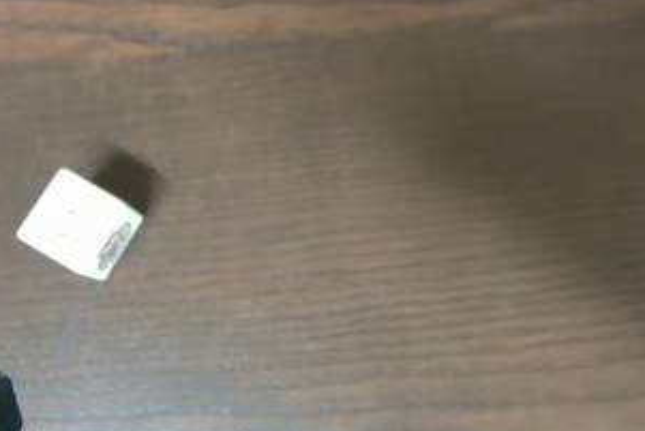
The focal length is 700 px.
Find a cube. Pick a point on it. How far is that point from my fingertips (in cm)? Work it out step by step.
Where the fingertips would meet: at (345, 426), depth ≈ 9.5 cm
Cube: at (80, 228), depth ≈ 25.7 cm
Forward = object depth - fingertip depth = 25.7 - 9.5 = 16.2 cm
Right of the fingertips ≈ -9.9 cm
Down from the fingertips ≈ -1.3 cm
Total distance = √(forward² + right² + down²) = √(16.2² + (-9.9)² + (-1.3)²) = 19.0 cm
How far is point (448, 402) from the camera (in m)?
0.273
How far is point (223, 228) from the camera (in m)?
0.288
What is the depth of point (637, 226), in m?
0.292
